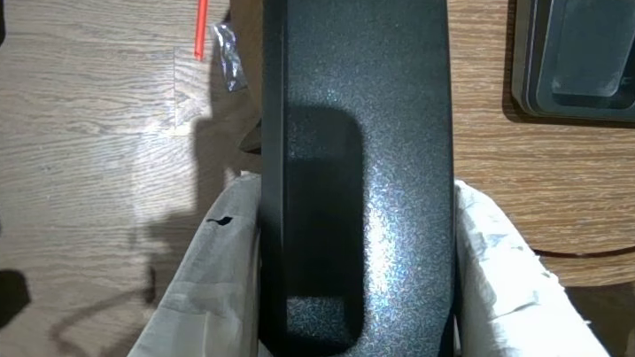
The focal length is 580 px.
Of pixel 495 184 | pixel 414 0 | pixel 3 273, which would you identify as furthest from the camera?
pixel 3 273

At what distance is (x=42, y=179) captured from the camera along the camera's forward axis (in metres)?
0.824

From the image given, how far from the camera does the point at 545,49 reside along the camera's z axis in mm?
303

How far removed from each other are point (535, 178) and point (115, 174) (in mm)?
672

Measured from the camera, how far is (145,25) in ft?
2.861

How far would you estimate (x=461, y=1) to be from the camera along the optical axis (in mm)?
324

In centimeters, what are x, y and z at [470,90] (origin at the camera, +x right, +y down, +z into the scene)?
(8.5, -4.8, 32.7)

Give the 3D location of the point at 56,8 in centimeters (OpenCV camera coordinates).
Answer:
(-38.5, -24.8, 83.9)

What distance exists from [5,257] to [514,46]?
76.7 cm

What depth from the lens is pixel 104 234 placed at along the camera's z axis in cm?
84.4

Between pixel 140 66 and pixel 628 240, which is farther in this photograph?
pixel 140 66

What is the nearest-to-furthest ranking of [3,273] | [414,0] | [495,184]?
[414,0] → [495,184] → [3,273]

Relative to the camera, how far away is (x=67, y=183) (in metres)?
0.832

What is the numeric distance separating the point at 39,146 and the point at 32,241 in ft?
0.459

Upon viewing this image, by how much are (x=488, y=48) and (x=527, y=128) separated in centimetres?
5.1

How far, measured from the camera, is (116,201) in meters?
0.849

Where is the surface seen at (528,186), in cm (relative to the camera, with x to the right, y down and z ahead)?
(12.2, 0.5, 33.5)

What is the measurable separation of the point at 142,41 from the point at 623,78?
71.5 centimetres

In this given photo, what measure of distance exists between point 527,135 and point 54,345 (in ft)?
2.498

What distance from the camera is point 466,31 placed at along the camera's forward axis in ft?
1.067

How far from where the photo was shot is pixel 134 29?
86.7cm

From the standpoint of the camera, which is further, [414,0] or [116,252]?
[116,252]

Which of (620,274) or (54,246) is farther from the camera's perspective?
(54,246)
